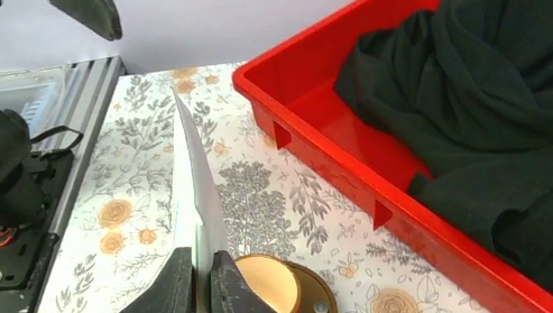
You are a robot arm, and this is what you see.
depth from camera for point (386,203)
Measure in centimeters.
Looks like 40.4 centimeters.

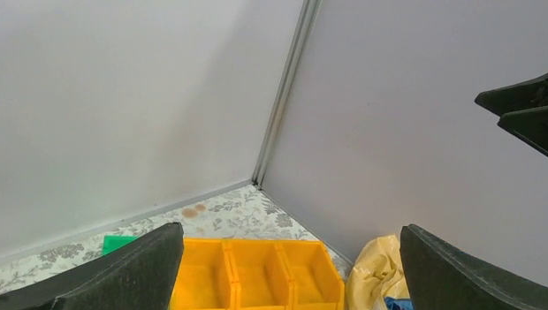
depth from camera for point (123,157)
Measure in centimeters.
Looks like 83.6 centimeters.

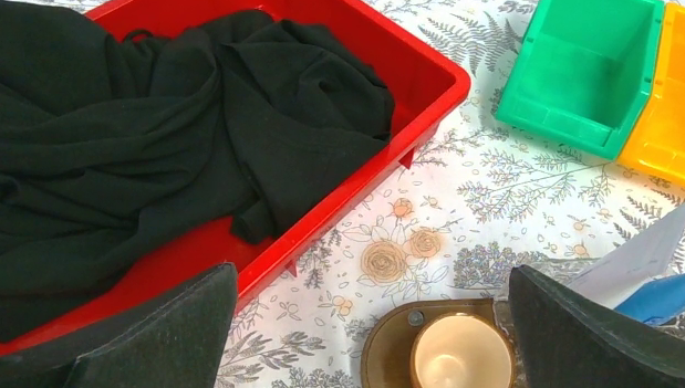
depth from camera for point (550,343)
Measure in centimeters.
Looks like 11.0 centimeters.

